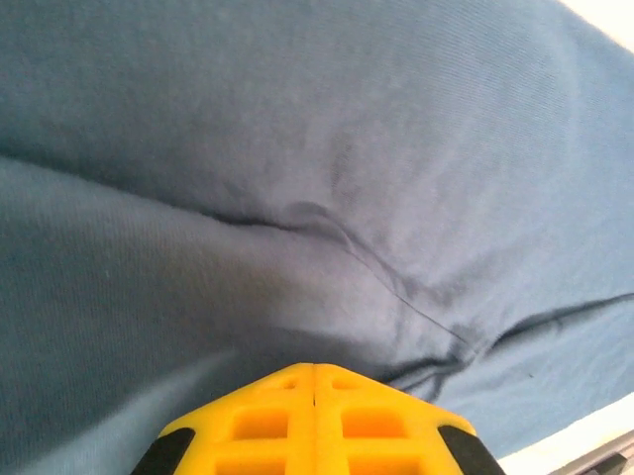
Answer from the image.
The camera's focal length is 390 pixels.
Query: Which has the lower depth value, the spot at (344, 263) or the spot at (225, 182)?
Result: The spot at (225, 182)
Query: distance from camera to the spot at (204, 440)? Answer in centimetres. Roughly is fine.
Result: 6 cm
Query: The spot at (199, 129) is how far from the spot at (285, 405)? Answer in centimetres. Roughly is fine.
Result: 6 cm
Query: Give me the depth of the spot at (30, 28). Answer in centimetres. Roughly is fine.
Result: 7 cm
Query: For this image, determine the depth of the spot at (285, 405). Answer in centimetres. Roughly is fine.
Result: 7 cm
